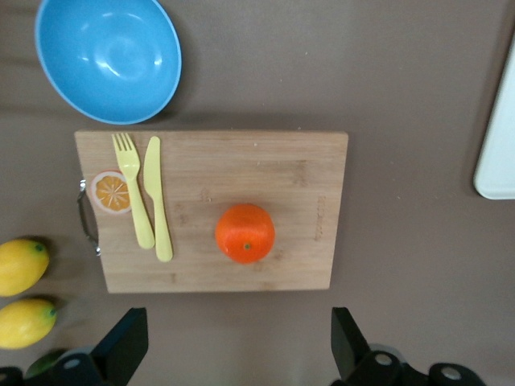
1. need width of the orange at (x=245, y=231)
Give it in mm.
71 mm wide.
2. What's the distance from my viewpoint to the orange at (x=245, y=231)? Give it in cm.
I'd say 37.1 cm.
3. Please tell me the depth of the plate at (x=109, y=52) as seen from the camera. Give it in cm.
Close to 33.2 cm.
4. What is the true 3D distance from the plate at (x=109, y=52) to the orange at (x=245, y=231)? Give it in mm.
approx 246 mm
